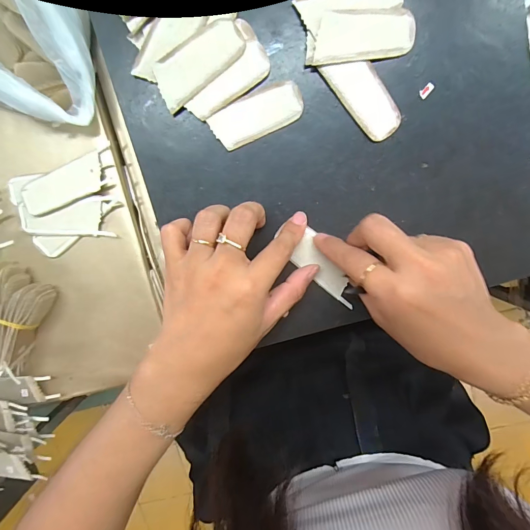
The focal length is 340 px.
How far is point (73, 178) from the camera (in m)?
0.27
